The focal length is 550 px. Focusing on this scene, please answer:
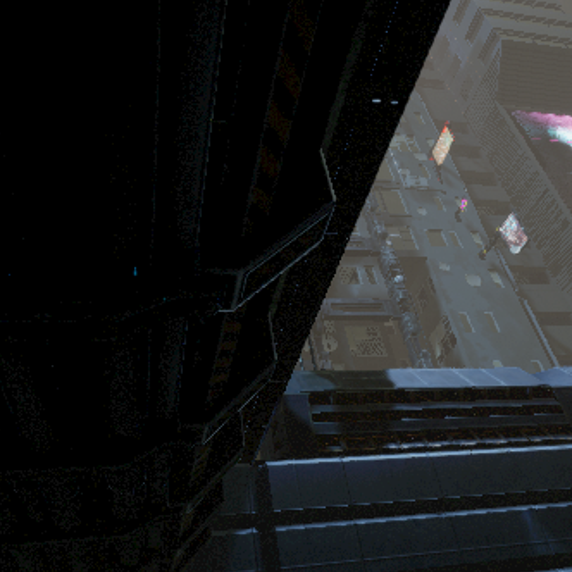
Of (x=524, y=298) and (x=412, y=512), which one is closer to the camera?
(x=412, y=512)

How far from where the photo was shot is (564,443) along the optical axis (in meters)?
9.95

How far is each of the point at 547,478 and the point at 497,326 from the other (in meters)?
21.0

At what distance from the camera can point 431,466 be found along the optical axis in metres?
8.60

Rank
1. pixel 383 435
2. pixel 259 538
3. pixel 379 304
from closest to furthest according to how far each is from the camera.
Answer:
pixel 259 538 → pixel 383 435 → pixel 379 304

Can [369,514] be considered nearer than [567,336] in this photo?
Yes

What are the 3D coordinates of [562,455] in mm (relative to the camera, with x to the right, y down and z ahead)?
(4670, 2896, 9260)

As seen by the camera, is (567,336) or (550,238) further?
(550,238)

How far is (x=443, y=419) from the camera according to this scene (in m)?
9.75

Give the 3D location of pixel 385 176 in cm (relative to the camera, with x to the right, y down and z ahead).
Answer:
(619, -676, 3527)

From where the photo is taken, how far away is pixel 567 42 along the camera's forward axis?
43.3 m

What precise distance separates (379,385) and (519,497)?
9.55 feet

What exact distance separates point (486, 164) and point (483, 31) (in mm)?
10381

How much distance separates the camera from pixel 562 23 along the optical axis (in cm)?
4573

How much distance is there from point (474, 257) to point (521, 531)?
995 inches

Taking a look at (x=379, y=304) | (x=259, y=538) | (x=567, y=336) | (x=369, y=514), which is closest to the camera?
(x=259, y=538)

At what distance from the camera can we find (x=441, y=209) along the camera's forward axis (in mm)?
34327

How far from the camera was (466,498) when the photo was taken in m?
8.40

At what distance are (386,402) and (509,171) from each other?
33938 mm

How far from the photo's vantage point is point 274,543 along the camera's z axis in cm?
737

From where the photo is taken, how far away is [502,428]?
1000 centimetres

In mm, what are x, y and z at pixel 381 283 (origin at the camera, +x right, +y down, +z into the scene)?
(4963, -46, 28944)

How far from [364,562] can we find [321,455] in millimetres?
1905
